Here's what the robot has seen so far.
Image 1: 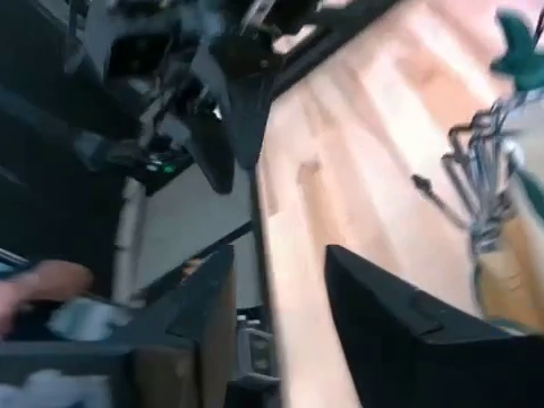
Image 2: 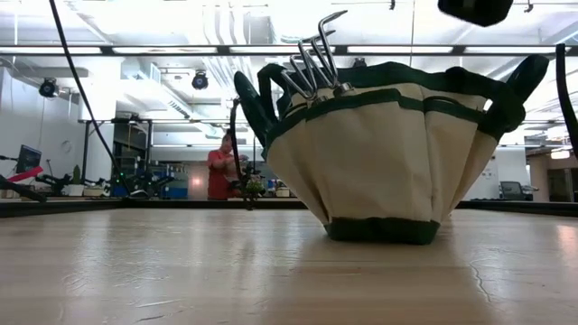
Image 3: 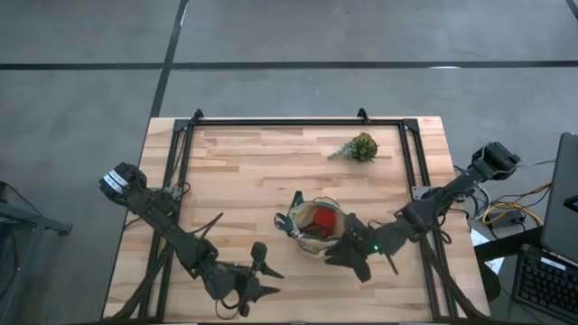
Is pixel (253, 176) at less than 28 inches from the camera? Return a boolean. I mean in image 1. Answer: True
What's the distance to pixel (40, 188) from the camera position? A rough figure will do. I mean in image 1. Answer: 102 inches
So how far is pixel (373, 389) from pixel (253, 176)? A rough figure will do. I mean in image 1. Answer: 20 inches
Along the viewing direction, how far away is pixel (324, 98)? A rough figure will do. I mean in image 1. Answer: 21 inches
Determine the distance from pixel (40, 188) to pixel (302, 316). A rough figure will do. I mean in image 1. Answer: 111 inches
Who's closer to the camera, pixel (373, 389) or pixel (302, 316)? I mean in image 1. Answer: Pixel (373, 389)
